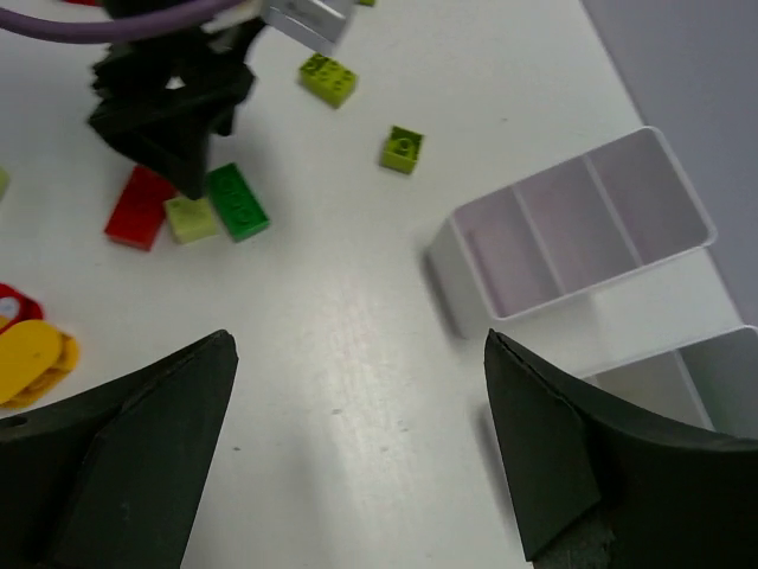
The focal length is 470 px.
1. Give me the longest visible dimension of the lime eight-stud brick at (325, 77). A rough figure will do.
about 53mm
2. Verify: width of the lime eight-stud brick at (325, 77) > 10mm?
yes
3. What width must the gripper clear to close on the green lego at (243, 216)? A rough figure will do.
about 33mm
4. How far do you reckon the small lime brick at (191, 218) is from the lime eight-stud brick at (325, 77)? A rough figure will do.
about 183mm
